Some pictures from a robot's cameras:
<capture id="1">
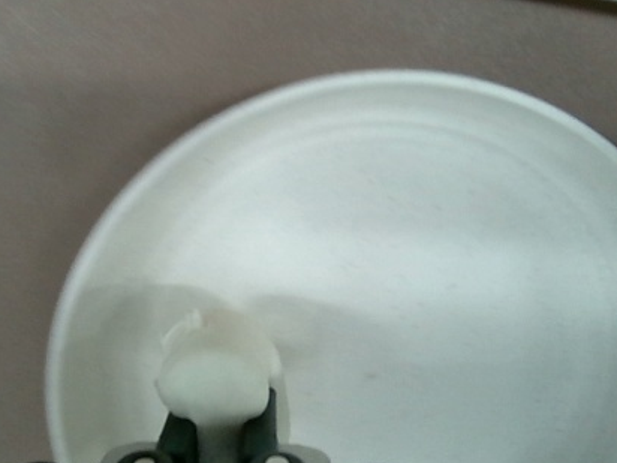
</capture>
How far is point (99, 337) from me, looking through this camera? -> 16.8 cm
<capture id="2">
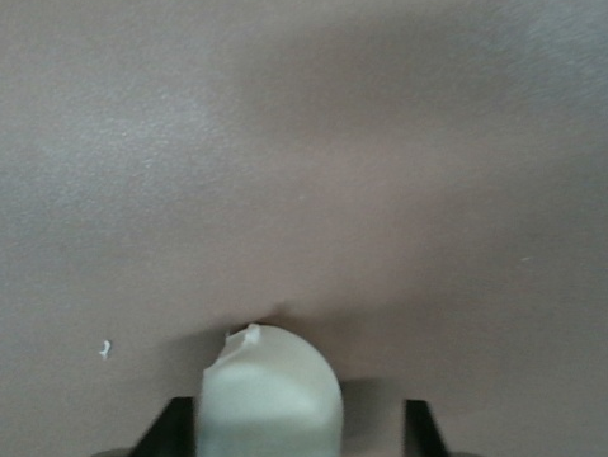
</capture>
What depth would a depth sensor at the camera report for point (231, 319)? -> 16.6 cm
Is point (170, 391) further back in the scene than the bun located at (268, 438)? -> yes
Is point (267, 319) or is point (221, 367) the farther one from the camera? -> point (267, 319)
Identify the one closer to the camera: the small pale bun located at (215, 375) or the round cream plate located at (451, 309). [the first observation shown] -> the small pale bun
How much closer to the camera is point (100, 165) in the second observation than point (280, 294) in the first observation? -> 2.5 cm
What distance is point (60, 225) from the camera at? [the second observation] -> 16.2 cm
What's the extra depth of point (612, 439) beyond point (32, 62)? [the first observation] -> 3.1 cm
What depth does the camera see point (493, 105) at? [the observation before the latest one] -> 16.5 cm
